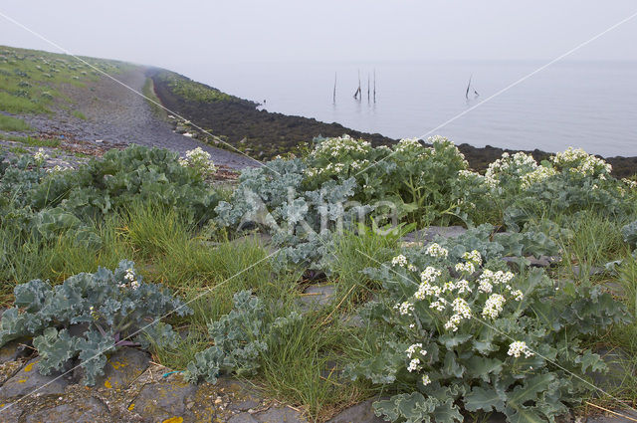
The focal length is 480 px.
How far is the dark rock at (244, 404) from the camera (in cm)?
245.7
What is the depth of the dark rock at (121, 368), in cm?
270.8
